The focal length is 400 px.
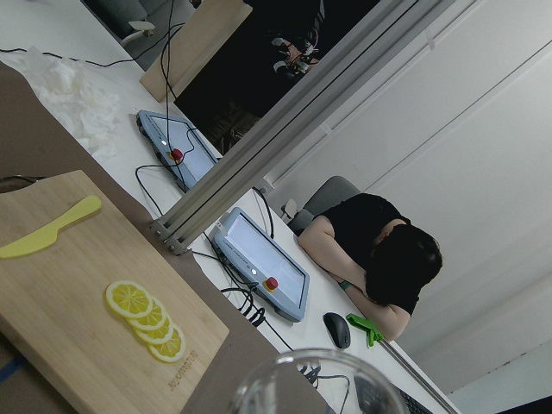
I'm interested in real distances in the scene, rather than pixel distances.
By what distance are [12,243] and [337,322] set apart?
85.8 cm

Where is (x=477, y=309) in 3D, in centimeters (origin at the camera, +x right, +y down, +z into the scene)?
(115.3, 59.6, 229.4)

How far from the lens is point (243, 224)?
1.060 m

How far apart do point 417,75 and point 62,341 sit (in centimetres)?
226.1

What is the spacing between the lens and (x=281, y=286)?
99.7cm

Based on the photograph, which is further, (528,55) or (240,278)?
(528,55)

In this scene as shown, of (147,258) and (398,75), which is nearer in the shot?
(147,258)

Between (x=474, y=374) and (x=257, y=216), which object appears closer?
(x=257, y=216)

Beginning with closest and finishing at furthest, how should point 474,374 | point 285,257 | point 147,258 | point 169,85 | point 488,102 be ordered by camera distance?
1. point 147,258
2. point 285,257
3. point 169,85
4. point 474,374
5. point 488,102

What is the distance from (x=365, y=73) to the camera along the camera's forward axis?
0.506m

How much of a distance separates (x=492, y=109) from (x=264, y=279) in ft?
6.173

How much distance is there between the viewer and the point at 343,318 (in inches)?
44.82

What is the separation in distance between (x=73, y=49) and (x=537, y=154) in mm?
2314

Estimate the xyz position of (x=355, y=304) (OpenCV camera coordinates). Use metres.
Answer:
(0.265, 0.334, 1.344)

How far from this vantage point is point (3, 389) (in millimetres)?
352

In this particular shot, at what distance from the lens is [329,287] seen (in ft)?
4.201

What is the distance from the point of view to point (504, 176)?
2.292 meters

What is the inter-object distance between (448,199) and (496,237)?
14.53 inches

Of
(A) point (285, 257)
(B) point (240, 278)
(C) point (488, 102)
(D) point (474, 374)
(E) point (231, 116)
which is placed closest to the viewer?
(B) point (240, 278)

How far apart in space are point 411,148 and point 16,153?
2.167 metres

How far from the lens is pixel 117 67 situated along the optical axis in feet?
3.867

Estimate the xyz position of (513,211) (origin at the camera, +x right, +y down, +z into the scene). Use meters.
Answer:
(1.390, 0.036, 2.341)

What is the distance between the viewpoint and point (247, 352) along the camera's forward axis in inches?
24.53
